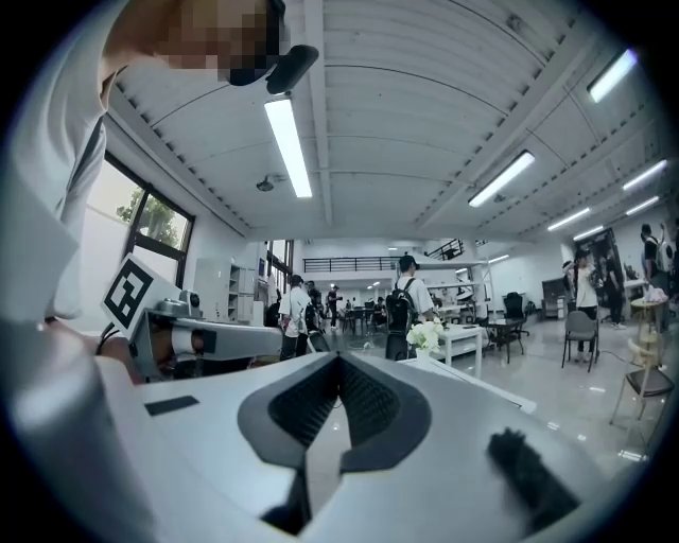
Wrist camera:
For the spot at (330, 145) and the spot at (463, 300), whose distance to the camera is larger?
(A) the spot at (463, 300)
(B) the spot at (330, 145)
(A)
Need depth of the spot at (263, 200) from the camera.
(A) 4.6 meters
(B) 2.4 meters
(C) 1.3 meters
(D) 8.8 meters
(B)
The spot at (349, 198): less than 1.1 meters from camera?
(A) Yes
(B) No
(B)
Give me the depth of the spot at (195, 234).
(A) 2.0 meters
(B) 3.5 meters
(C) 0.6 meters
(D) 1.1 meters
(A)
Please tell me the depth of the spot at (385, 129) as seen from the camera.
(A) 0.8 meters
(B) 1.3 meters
(B)
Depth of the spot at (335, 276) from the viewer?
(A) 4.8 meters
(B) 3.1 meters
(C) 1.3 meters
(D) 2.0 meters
(A)
